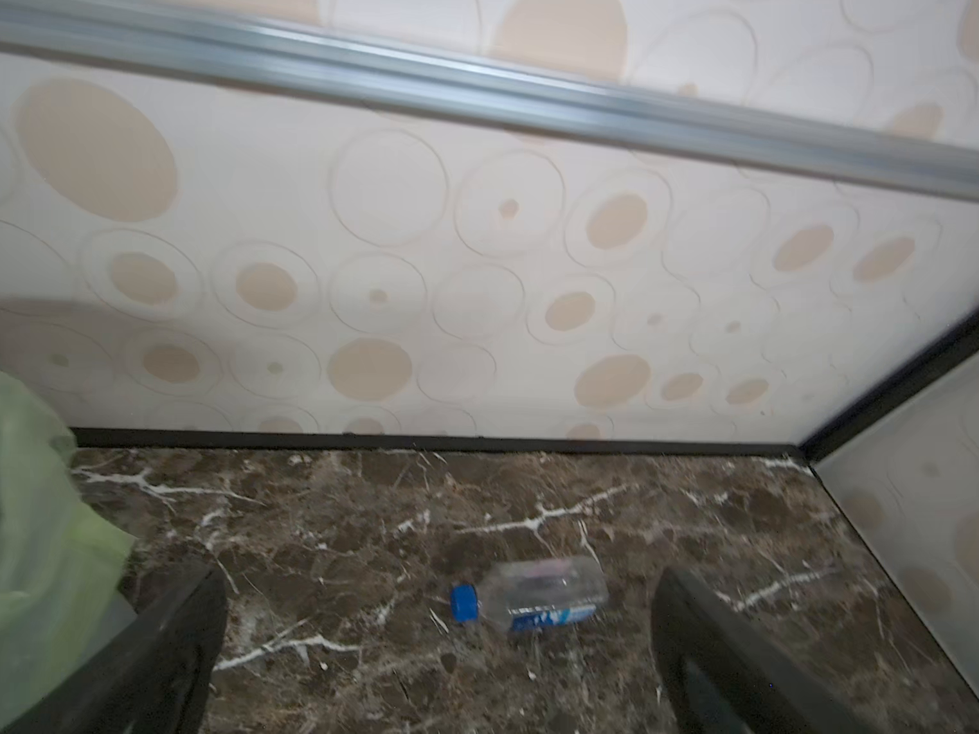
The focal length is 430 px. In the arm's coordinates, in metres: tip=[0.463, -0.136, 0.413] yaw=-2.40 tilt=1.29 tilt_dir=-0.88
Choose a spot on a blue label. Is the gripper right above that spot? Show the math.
Blue label: at (572, 614)
Where the gripper would land: below the picture
Error right in the picture ≈ 0.214 m
Error up in the picture ≈ 0.114 m
Picture right, in the arm's axes = (cos(yaw), sin(yaw)) = (cos(-2.40), sin(-2.40)) = (-0.737, -0.675)
Picture up, in the arm's axes = (-sin(yaw), cos(yaw)) = (0.675, -0.737)
Move = error right × picture right + error up × picture up = 0.214 × (-0.737, -0.675) + 0.114 × (0.675, -0.737) = (-0.081, -0.228) m
Goal = tip + move = (0.463, -0.136) + (-0.081, -0.228) = (0.382, -0.364) m
Distance to move = √((-0.081)² + (-0.228)²) = 0.242 m
Lined up (within 0.02 m)? 0.242 ≥ 0.02, so no
